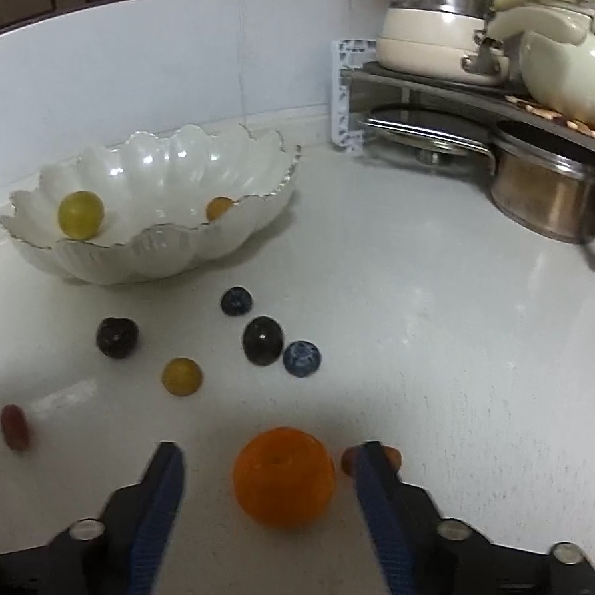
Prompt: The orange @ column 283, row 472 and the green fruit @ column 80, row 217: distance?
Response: 12.4 inches

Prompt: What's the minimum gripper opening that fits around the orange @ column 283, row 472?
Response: 1.7 inches

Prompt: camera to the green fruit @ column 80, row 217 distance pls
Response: 13.8 inches

